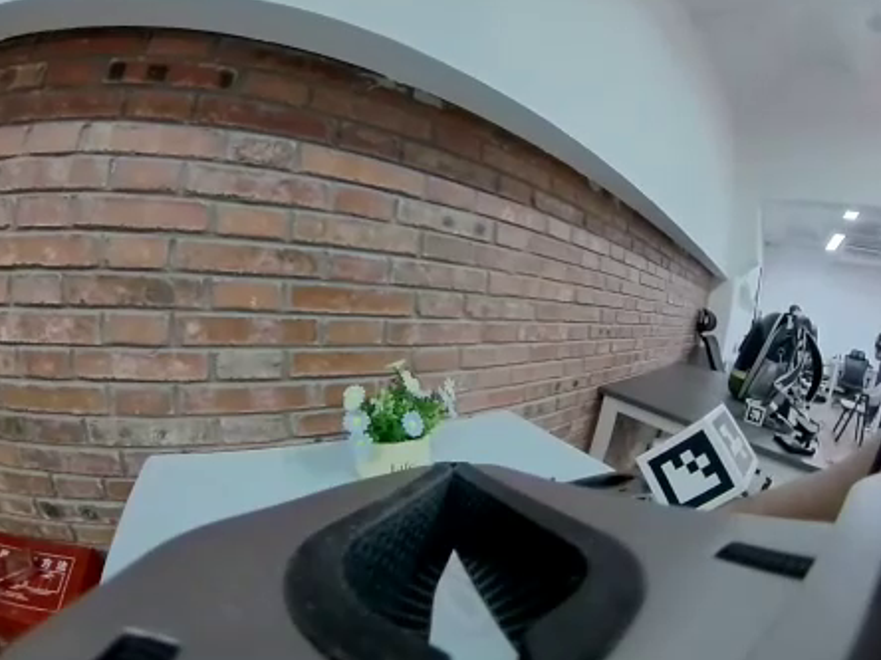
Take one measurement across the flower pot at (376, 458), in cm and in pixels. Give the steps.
True size ≈ 11.6 cm
Opposite edges: (356, 460), (430, 453)
Size in pixels = sqrt((430 - 356)^2 + (460 - 453)^2) = 74 px
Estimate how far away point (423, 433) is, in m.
0.435
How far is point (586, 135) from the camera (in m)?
0.585
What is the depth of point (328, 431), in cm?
53.6
